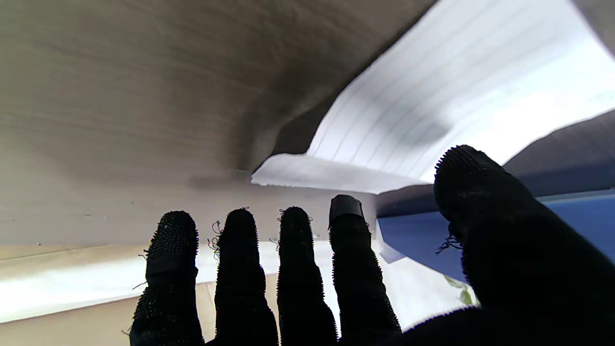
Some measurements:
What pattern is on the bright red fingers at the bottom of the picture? The fingers are black, not red.
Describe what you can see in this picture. Black, fabric-like fingers with frayed threads reach up from the bottom edge towards a lined white sheet that looks like paper, against a greyish-brown surface with something blue at the right.
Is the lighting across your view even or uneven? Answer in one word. Uneven
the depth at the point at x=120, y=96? 0.075 m.
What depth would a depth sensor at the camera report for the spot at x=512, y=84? 0.081 m.
